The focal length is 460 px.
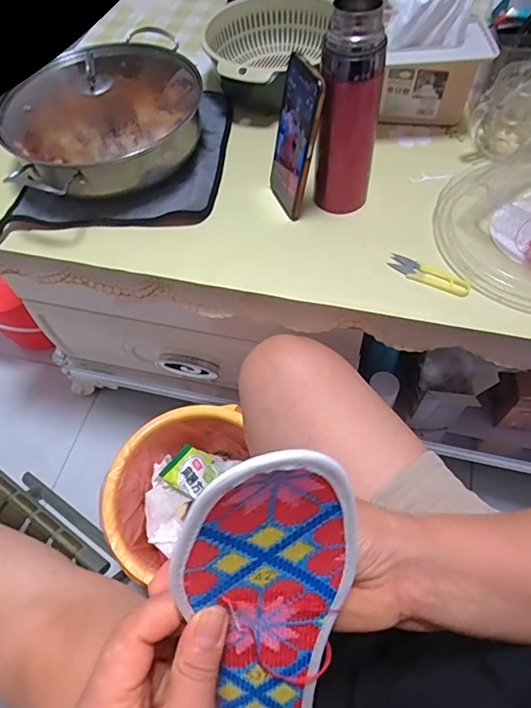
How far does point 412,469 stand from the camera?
44.4 centimetres

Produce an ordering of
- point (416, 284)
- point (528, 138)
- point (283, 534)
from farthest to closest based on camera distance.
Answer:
1. point (528, 138)
2. point (416, 284)
3. point (283, 534)

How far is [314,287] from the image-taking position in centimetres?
53.6

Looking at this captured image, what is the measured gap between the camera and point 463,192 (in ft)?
1.797

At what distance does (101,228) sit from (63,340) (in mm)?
327

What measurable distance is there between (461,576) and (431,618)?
27mm

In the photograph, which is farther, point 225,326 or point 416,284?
point 225,326

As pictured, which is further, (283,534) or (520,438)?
(520,438)

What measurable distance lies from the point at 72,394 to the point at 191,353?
0.418 metres

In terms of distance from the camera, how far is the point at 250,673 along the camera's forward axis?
0.819ft

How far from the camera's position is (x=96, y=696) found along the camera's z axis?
0.199m

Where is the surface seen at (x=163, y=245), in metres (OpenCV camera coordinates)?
(-0.128, -0.136, 0.583)

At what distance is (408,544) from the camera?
0.811 ft

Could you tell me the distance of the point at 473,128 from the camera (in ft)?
1.961

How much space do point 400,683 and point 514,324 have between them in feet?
1.147

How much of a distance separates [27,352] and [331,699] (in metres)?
1.047

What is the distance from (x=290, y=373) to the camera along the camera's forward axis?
0.484m

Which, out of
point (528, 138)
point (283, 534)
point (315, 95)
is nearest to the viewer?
point (283, 534)

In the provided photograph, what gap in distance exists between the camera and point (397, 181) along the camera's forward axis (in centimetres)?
60.3

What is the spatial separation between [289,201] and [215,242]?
10.6cm

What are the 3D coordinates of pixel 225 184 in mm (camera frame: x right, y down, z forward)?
(-55, -230, 632)

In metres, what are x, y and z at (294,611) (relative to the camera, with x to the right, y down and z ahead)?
(0.015, 0.129, 0.233)
